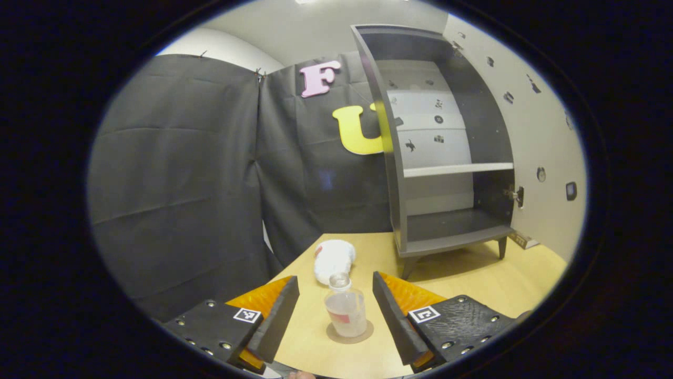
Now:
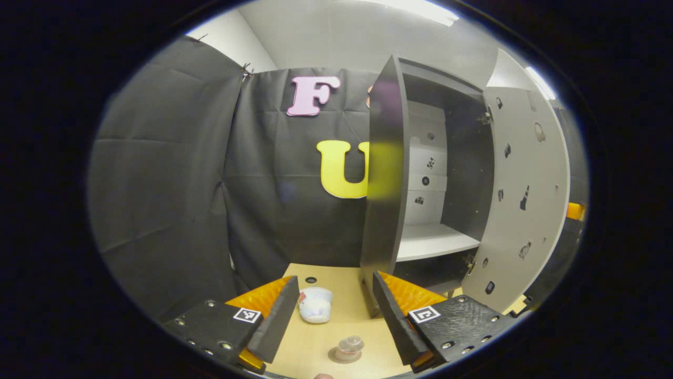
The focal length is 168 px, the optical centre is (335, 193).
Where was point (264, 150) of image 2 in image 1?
[288, 127]
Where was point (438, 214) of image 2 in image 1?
[465, 151]
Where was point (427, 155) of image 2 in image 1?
[432, 97]
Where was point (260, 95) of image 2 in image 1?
[276, 88]
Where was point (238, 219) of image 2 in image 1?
[271, 192]
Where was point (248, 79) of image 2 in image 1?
[264, 79]
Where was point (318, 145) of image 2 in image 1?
[334, 113]
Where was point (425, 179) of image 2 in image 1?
[437, 117]
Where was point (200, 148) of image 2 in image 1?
[230, 132]
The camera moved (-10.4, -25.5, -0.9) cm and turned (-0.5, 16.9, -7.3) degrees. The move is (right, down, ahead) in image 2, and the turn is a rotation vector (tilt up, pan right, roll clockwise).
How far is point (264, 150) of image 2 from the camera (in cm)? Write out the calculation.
Match in image 1: (288, 127)
Lens distortion: too large to triangulate
Depth by eye ≈ 82.6 cm
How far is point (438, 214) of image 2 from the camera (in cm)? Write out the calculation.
Match in image 1: (465, 151)
Lens distortion: too large to triangulate
Depth by eye ≈ 71.5 cm
